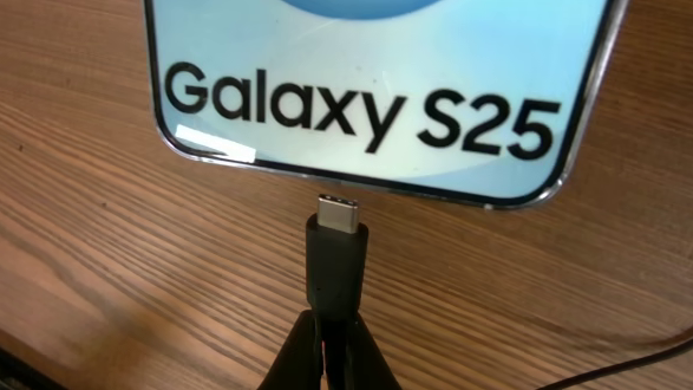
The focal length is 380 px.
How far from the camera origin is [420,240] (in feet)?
0.799

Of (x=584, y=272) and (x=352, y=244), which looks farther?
(x=584, y=272)

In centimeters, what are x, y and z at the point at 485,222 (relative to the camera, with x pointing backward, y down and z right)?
(-23.3, 1.7, 8.3)

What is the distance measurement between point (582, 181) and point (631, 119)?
39mm

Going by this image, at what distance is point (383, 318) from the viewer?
0.839 feet

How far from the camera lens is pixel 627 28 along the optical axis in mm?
204

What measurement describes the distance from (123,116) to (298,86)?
289 millimetres

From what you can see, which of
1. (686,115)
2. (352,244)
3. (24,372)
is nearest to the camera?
(352,244)

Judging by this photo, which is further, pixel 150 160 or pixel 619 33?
pixel 150 160

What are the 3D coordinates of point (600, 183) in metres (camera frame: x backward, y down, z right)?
(-0.215, -0.006, 0.140)

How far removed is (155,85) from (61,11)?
0.331m

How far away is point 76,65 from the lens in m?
0.299

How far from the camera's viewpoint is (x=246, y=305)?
281 mm

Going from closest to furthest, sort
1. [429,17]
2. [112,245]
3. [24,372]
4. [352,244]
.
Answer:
[429,17] → [352,244] → [112,245] → [24,372]

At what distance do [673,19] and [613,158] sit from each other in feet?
0.244

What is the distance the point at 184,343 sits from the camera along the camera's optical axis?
0.300 m

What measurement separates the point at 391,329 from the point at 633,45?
21.3 cm

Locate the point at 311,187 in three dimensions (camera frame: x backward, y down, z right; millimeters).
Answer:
(-258, -5, -24)

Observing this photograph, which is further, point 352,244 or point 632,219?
point 632,219

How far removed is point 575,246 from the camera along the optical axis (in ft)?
0.728

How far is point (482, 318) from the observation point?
0.239 m

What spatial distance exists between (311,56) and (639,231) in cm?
22.9

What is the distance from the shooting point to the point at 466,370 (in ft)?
0.804
